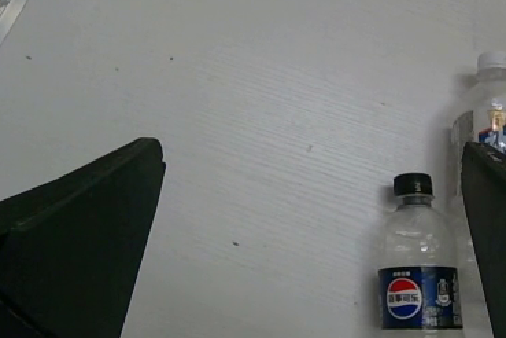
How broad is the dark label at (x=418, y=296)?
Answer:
approx. 5.4 centimeters
